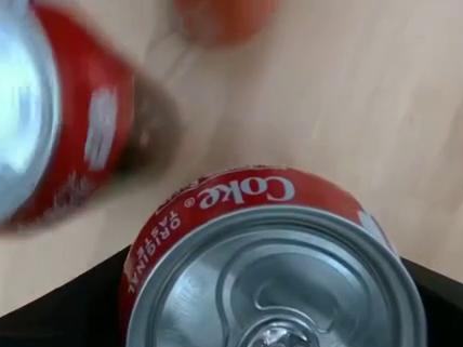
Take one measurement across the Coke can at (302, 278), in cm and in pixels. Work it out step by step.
Actual span: about 6.1 cm
Endpoints: (122, 278), (410, 278)
Apparent span = 410 - 122 = 288 px
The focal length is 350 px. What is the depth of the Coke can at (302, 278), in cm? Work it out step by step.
Depth = focal length * actual span / apparent span = 350 * 6.1 / 288 = 7.4 cm
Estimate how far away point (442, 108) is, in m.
0.184
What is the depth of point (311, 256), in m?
0.069
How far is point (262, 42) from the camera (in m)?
0.182
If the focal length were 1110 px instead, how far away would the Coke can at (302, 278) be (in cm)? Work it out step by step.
Depth = focal length * actual span / apparent span = 1110 * 6.1 / 288 = 23.5 cm
